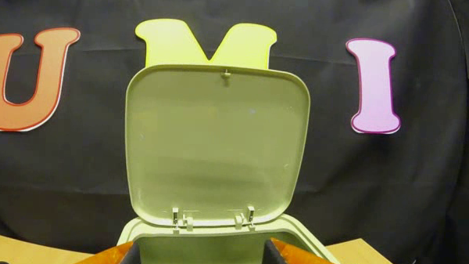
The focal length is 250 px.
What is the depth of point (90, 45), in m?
0.48
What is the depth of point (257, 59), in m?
0.55
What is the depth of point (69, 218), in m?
0.52
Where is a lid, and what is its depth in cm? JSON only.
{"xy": [216, 117], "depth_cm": 22.2}
